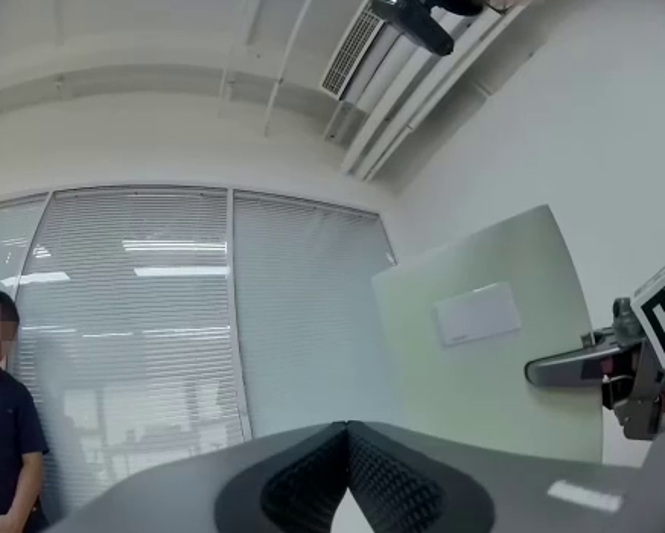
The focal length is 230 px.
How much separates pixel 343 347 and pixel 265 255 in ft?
2.003

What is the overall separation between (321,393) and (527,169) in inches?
67.78

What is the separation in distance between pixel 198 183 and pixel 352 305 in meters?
1.075

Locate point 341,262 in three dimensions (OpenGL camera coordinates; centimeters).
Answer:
(5.2, 2.3, -133.8)

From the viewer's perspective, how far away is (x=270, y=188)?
141.3cm

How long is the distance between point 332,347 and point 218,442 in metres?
0.650

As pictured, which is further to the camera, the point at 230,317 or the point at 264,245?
the point at 264,245

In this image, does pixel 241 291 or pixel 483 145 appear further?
pixel 483 145

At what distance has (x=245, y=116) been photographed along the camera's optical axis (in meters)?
1.697

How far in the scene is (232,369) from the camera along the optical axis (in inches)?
32.93

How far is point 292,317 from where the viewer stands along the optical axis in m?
1.060

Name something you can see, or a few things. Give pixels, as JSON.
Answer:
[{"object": "board", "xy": [475, 367]}]

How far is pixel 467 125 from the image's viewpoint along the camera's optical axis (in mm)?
1522

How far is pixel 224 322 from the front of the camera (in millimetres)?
918

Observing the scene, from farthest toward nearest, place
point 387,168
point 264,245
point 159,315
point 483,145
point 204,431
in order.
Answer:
point 387,168, point 483,145, point 264,245, point 159,315, point 204,431

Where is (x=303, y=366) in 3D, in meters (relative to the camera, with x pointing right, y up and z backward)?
(-0.137, -0.446, -0.966)

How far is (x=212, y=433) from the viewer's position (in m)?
0.681

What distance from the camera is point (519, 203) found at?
1.128 meters
